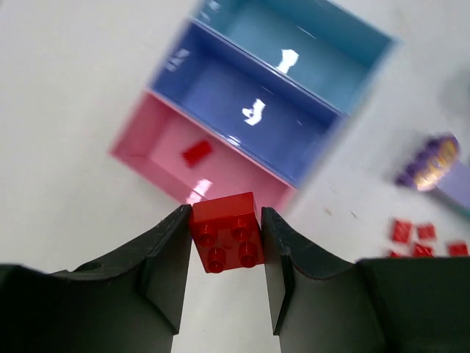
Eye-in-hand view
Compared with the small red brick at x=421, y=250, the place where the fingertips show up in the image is higher.
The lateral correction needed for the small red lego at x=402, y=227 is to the right.
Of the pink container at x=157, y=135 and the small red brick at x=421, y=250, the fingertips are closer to the pink container.
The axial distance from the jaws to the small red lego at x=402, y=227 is 7 centimeters.
